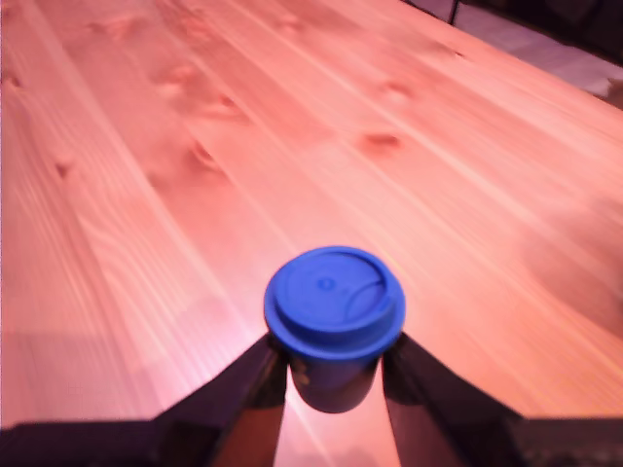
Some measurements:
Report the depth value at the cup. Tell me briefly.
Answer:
Around 10.0 cm.
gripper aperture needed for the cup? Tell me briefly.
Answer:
I'd put it at 3.2 cm.
